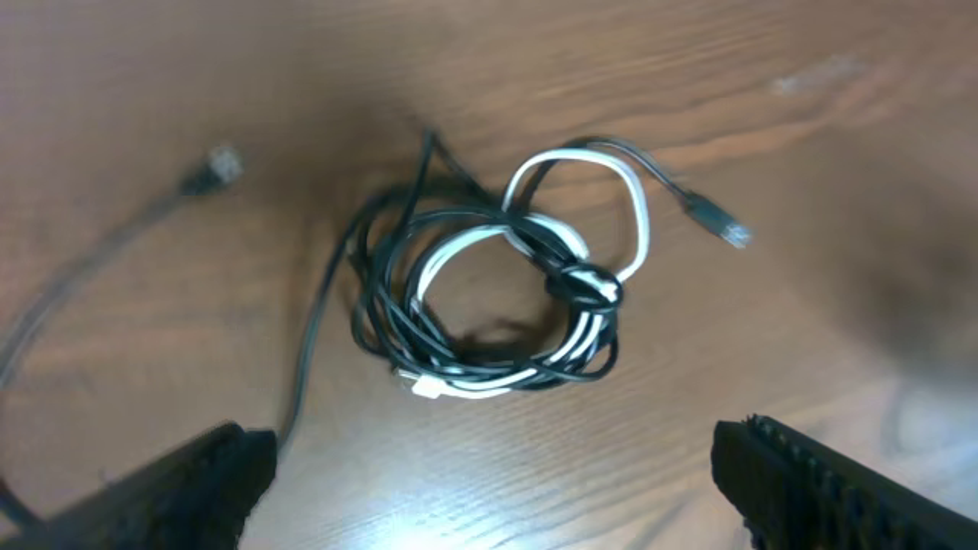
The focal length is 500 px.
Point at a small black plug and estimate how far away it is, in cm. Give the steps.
Pixel: (711, 216)
Edges: (685, 197), (746, 243)
Apparent size = √((746 - 685)² + (243 - 197)²) = 76 px
True size ≈ 5.3 cm
Depth = focal length × true size / apparent size = 500 × 5.3 / 76 = 34.9 cm
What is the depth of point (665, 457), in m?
0.294
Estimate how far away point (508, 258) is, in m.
0.293
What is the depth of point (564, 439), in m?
0.283
